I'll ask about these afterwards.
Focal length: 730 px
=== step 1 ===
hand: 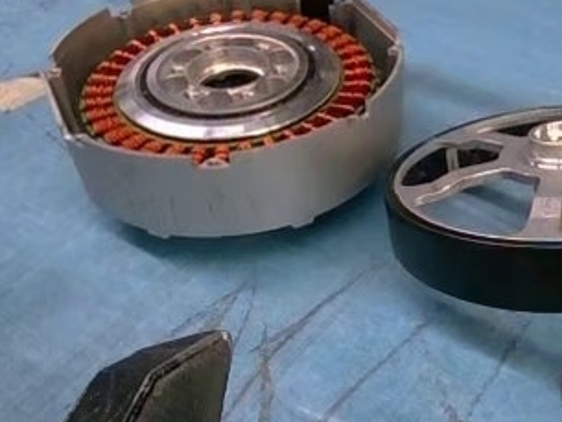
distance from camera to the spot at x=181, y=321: 177mm
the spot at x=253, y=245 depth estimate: 194mm
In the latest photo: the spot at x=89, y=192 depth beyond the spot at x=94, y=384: 120mm
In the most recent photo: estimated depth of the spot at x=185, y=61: 211mm
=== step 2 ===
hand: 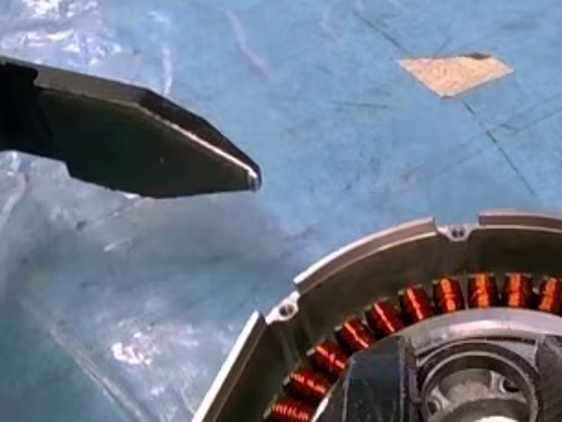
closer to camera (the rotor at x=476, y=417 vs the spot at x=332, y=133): the rotor at x=476, y=417
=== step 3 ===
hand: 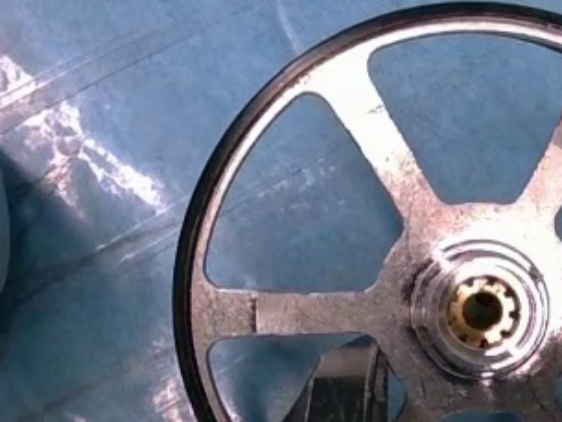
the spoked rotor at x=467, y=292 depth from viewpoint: 94mm
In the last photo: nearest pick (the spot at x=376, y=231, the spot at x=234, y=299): the spot at x=234, y=299
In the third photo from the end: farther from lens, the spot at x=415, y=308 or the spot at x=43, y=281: the spot at x=43, y=281
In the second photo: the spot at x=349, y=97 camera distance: 225mm
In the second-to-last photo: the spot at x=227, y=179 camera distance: 171mm
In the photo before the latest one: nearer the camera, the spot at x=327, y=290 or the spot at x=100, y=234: the spot at x=327, y=290
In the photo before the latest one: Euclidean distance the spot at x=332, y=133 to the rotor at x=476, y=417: 124mm
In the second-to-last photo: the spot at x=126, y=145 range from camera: 177mm
